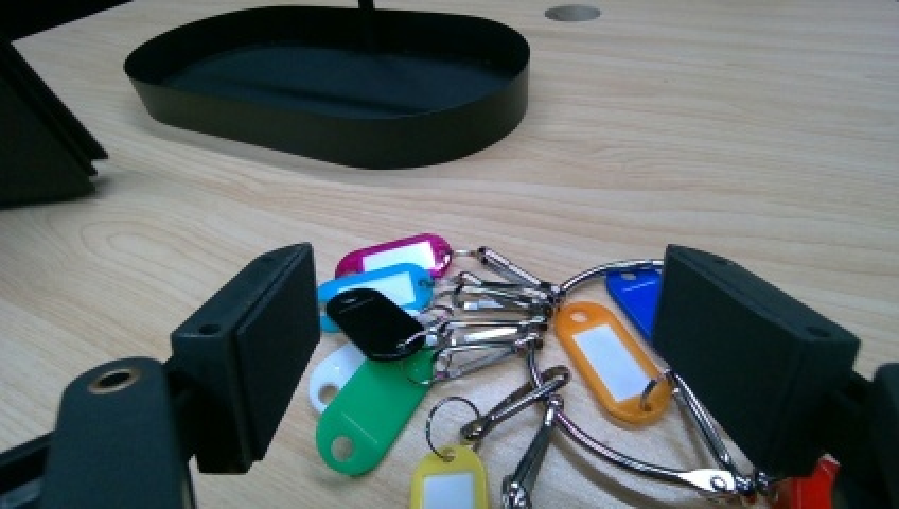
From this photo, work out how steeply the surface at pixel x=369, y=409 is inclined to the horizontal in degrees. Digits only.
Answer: 38
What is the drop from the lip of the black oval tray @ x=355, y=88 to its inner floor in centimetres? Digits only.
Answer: 2.8
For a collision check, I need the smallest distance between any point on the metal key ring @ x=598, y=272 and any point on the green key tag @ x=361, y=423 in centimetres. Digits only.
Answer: 5.1
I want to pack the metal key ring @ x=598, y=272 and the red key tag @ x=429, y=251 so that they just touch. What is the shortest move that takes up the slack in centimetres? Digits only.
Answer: 4.4
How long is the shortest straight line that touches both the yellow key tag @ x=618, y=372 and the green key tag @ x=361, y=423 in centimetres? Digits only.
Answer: 4.4
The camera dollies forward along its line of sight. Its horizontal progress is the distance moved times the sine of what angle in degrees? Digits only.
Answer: 46
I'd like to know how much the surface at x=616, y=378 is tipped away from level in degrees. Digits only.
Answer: 1
